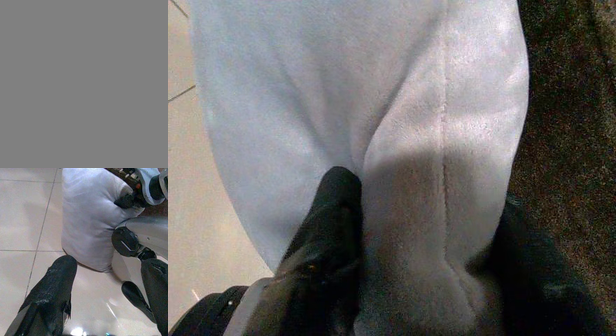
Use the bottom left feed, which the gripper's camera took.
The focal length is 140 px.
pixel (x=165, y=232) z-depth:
0.25 m.
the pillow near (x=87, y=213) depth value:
0.42 m.
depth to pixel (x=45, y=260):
0.67 m.
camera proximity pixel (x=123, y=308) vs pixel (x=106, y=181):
Pixel (x=106, y=181).
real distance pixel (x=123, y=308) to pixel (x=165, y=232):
0.42 m.
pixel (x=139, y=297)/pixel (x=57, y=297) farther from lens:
Pixel (x=139, y=297).
